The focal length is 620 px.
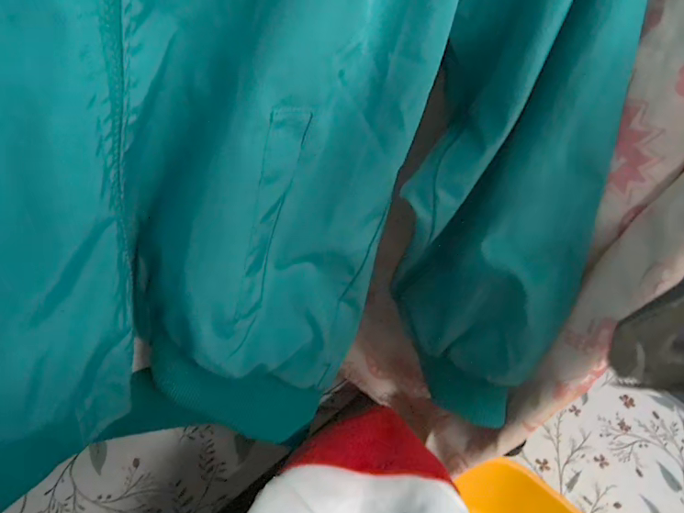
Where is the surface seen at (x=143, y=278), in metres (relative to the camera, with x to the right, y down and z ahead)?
(-0.110, 0.011, 0.336)

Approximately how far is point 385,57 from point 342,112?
3.0 cm

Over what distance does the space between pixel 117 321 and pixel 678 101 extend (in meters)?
0.281

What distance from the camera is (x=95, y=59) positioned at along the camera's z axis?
233mm

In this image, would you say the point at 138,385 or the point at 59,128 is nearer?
the point at 59,128

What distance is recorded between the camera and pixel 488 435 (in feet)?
1.290

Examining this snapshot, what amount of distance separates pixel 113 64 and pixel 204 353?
15.1cm

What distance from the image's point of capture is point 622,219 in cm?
32.7

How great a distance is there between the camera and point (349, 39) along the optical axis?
26.7 centimetres

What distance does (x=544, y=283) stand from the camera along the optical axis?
1.094 ft

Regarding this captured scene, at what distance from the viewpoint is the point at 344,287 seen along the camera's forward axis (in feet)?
1.184

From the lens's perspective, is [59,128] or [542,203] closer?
[59,128]

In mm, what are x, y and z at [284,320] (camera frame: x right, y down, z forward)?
(-34, 34, 350)

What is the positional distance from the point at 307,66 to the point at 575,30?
12.1 cm

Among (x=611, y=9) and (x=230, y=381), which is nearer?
(x=611, y=9)

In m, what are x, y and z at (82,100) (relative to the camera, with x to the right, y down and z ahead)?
(-0.101, -0.057, 0.234)

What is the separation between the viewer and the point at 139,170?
30.2cm

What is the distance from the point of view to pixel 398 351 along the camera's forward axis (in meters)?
0.499

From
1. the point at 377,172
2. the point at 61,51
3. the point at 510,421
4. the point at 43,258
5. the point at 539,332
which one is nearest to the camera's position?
the point at 61,51

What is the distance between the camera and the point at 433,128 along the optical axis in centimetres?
33.4

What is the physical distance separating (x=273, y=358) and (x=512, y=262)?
14.2cm

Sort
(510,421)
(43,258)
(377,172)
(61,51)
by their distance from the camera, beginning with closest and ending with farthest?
(61,51)
(43,258)
(377,172)
(510,421)

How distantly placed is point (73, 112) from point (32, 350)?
0.331ft
